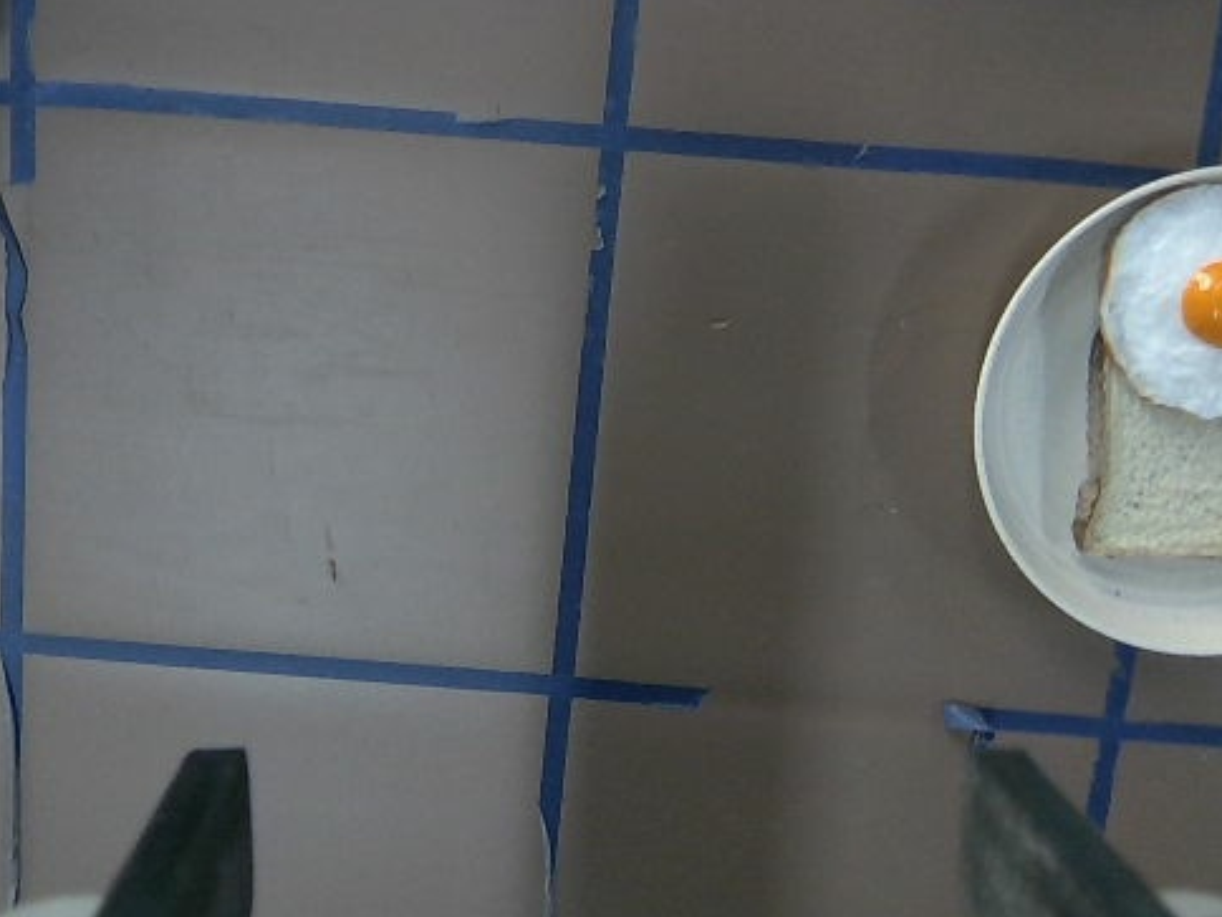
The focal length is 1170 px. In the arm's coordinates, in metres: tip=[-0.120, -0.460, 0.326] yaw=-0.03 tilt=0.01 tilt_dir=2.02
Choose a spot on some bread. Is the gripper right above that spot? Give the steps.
Bread: pixel (1187, 486)
Going straight down, the gripper lands at: (547, 414)
Gap right in the picture ≈ 0.257 m
Gap up in the picture ≈ -0.031 m
Picture right, in the arm's axes = (cos(yaw), sin(yaw)) = (cos(-0.03), sin(-0.03)) = (1.000, -0.030)
Picture up, in the arm's axes = (-sin(yaw), cos(yaw)) = (0.030, 1.000)
Move = gap right × picture right + gap up × picture up = 0.257 × (1.000, -0.030) + (-0.031) × (0.030, 1.000) = (0.256, -0.039) m
Target = tip + move = (-0.120, -0.460) + (0.256, -0.039) = (0.136, -0.499) m
Distance to move = √(0.256² + (-0.039)²) = 0.259 m
Lined up (within 0.02 m)? 0.259 ≥ 0.02, so no
